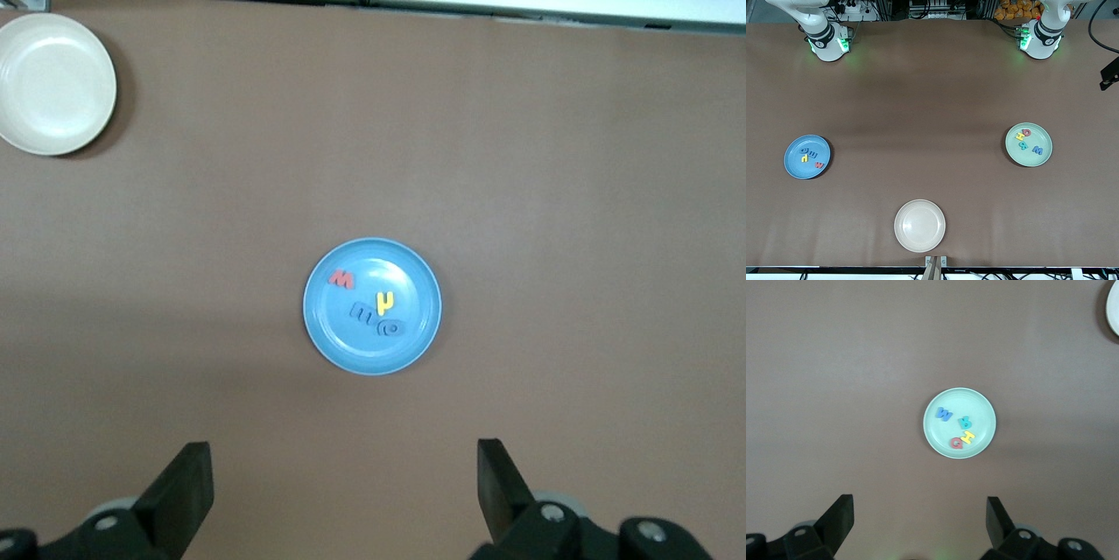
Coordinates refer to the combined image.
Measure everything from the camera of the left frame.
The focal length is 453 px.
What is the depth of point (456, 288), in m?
0.669
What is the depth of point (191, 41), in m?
0.664
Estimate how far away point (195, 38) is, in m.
0.664
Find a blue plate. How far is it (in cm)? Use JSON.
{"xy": [349, 343], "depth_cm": 66.7}
